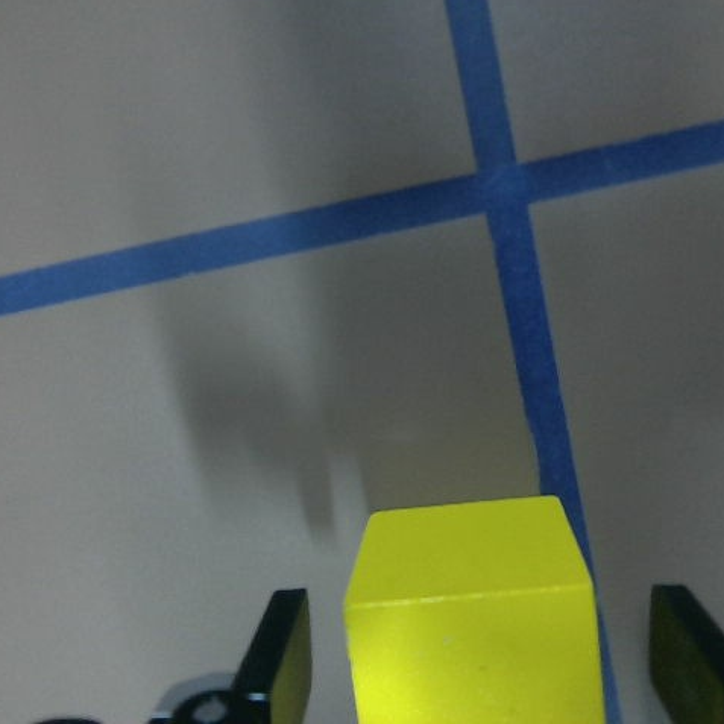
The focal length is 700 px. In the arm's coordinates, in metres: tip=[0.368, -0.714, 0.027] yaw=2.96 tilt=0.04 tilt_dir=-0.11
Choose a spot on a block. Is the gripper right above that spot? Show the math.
Block: pixel (471, 616)
Where the gripper would land: (477, 614)
Error right in the picture ≈ -0.002 m
Error up in the picture ≈ 0.010 m
Picture right, in the arm's axes = (cos(yaw), sin(yaw)) = (cos(2.96), sin(2.96)) = (-0.984, 0.181)
Picture up, in the arm's axes = (-sin(yaw), cos(yaw)) = (-0.181, -0.984)
Move = error right · picture right + error up · picture up = -0.002 · (-0.984, 0.181) + 0.010 · (-0.181, -0.984) = (0.000, -0.010) m
New position = tip + move = (0.368, -0.714) + (0.000, -0.010) = (0.368, -0.724) m
Distance to move = √(0.000² + (-0.010)²) = 0.010 m
Lined up (within 0.02 m)? 0.010 < 0.02, so yes
